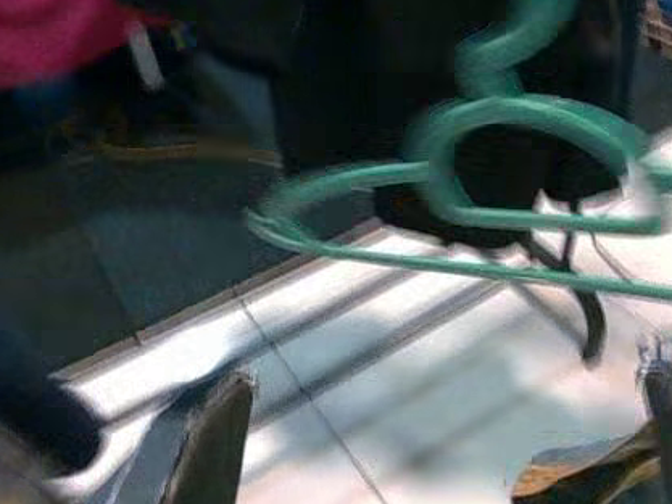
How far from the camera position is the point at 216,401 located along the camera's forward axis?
0.306 ft

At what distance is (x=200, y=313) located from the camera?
1.16 meters

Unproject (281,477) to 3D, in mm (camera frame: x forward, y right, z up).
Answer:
(924, -76, -320)

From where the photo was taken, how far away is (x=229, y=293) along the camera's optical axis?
1.18 m

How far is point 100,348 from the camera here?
3.690 ft

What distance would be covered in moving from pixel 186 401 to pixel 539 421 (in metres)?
0.92

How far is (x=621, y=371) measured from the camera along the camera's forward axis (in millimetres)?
971

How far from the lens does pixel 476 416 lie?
3.109ft

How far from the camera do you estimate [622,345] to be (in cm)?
100.6

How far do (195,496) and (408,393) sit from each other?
93.7cm

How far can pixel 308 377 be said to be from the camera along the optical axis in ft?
3.39

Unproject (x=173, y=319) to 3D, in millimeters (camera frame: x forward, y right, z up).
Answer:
(1153, -273, -117)

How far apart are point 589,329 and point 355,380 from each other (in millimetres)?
369

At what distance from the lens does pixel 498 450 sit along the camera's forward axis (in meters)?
0.91

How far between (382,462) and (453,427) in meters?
0.12

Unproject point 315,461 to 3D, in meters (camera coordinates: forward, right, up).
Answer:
(0.935, -0.029, -0.301)
